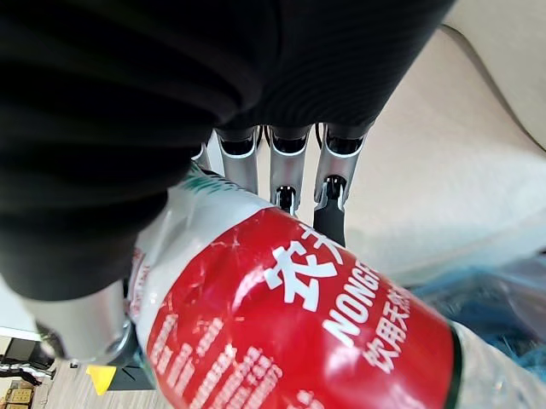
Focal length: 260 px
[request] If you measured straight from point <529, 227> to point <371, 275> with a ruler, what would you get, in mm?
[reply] about 338mm
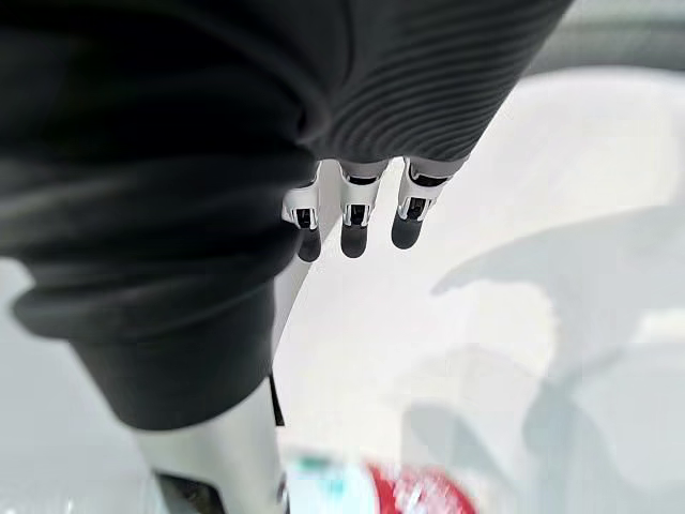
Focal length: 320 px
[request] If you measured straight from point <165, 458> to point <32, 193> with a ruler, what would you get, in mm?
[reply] about 56mm
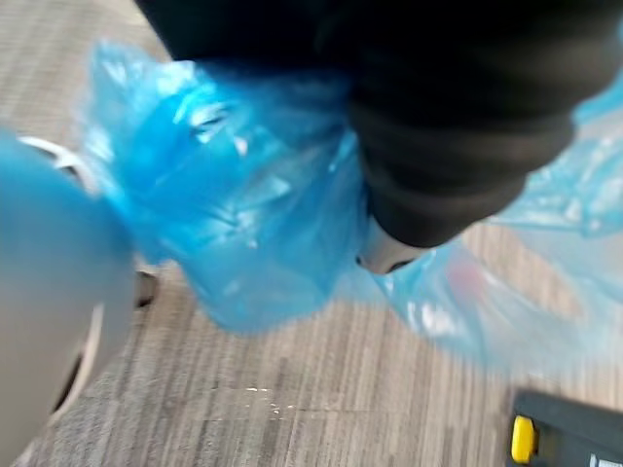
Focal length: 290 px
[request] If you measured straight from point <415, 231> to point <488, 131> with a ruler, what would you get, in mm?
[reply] about 38mm
